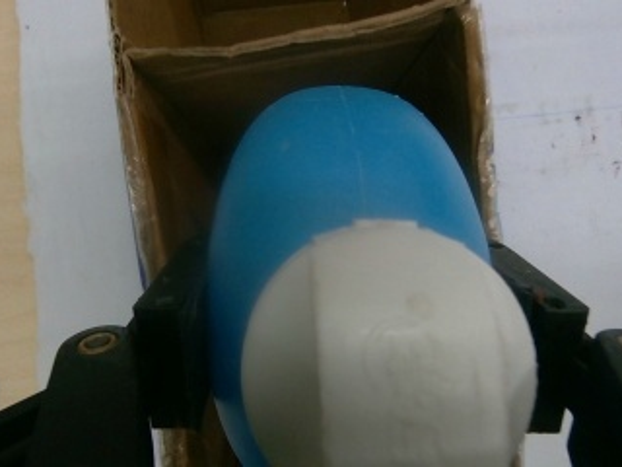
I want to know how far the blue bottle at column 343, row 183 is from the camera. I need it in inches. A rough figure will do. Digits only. 3
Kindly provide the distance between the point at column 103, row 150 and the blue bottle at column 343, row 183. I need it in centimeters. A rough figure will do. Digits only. 26
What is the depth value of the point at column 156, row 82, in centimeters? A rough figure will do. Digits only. 13
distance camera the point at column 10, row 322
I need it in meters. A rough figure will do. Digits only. 0.29
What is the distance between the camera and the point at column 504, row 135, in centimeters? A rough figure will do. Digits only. 28
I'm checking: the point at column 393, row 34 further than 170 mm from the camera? no
